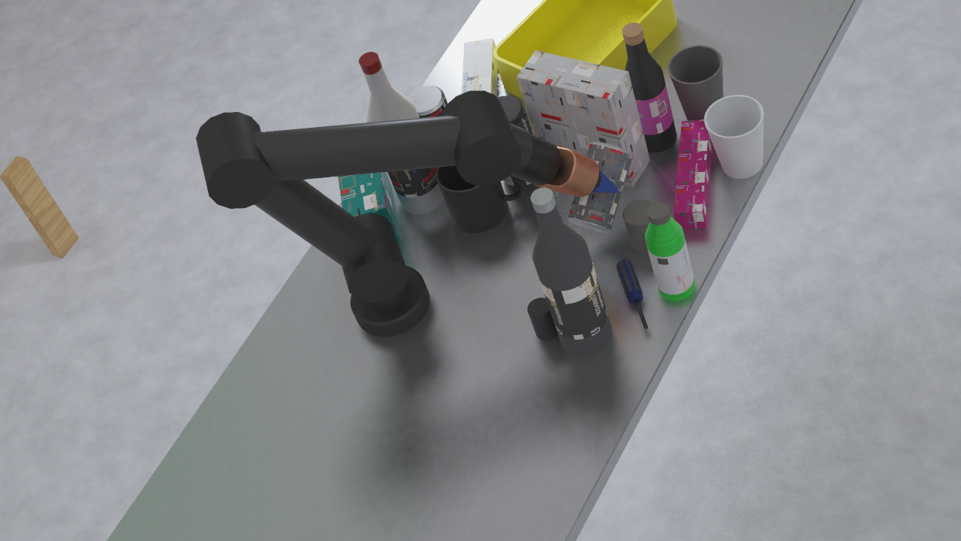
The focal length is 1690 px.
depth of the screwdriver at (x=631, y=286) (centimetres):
243
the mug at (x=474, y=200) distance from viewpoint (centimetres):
254
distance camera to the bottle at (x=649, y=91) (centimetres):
251
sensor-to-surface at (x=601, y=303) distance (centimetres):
235
